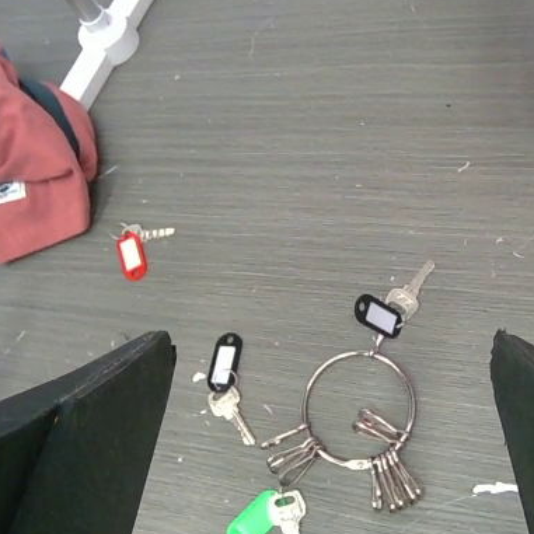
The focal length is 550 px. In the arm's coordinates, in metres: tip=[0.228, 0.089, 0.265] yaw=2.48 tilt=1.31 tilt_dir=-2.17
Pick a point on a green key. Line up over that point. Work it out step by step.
Green key: pixel (254, 520)
Spot straight below the gripper: (419, 457)
Gap right in the image ≈ -0.115 m
Gap up in the image ≈ -0.039 m
Image right, in the arm's axes = (cos(yaw), sin(yaw)) = (cos(2.48), sin(2.48)) = (-0.789, 0.614)
Image up, in the arm's axes = (-sin(yaw), cos(yaw)) = (-0.614, -0.789)
Move = gap right · image right + gap up · image up = -0.115 · (-0.789, 0.614) + (-0.039) · (-0.614, -0.789) = (0.115, -0.040) m
Goal = tip + move = (0.228, 0.089) + (0.115, -0.040) = (0.343, 0.049) m
Distance to move = √(0.115² + (-0.040)²) = 0.122 m
Already lined up (within 0.02 m)? 0.122 ≥ 0.02, so no
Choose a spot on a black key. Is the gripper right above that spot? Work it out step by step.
Black key: pixel (226, 362)
Spot straight below the gripper: (419, 457)
Gap right in the image ≈ -0.144 m
Gap up in the image ≈ 0.074 m
Image right, in the arm's axes = (cos(yaw), sin(yaw)) = (cos(2.48), sin(2.48)) = (-0.789, 0.614)
Image up, in the arm's axes = (-sin(yaw), cos(yaw)) = (-0.614, -0.789)
Move = gap right · image right + gap up · image up = -0.144 · (-0.789, 0.614) + 0.074 · (-0.614, -0.789) = (0.068, -0.147) m
Goal = tip + move = (0.228, 0.089) + (0.068, -0.147) = (0.296, -0.058) m
Distance to move = √(0.068² + (-0.147)²) = 0.162 m
Lined up (within 0.02 m)? 0.162 ≥ 0.02, so no
